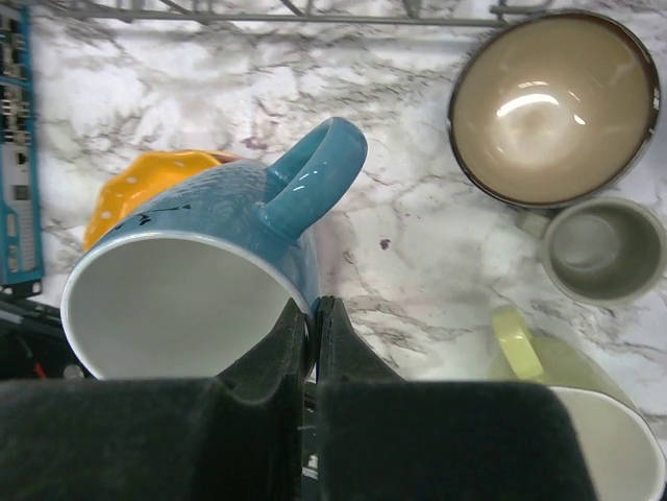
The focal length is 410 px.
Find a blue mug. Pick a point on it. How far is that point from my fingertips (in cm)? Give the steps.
Where the fingertips would meet: pixel (320, 307), depth ≈ 14.9 cm
Blue mug: pixel (183, 286), depth ≈ 16.7 cm
Forward = object depth - fingertip depth = 16.7 - 14.9 = 1.8 cm
Right of the fingertips ≈ -5.7 cm
Down from the fingertips ≈ -0.6 cm
Total distance = sqrt(forward^2 + right^2 + down^2) = sqrt(1.8^2 + (-5.7)^2 + (-0.6)^2) = 6.0 cm
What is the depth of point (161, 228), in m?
0.112
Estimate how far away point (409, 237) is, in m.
0.333
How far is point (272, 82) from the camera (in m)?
0.350
